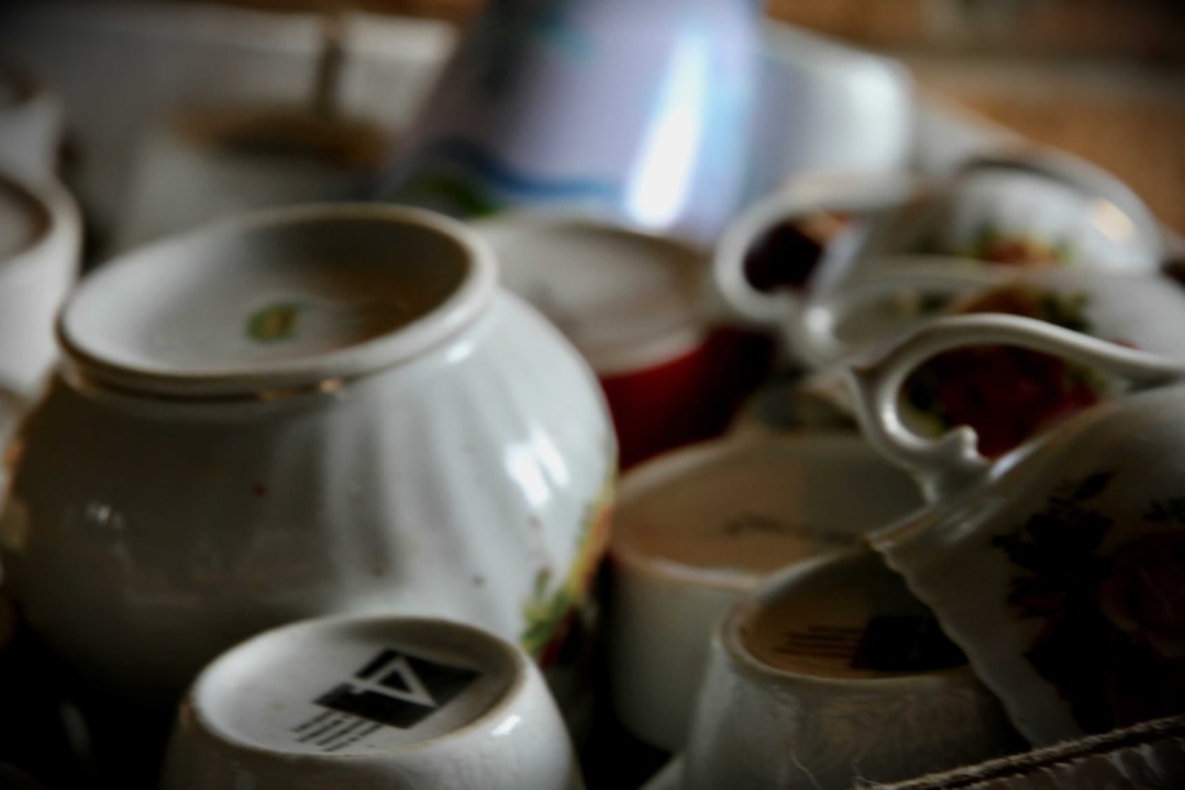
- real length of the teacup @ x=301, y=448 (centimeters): 10.3
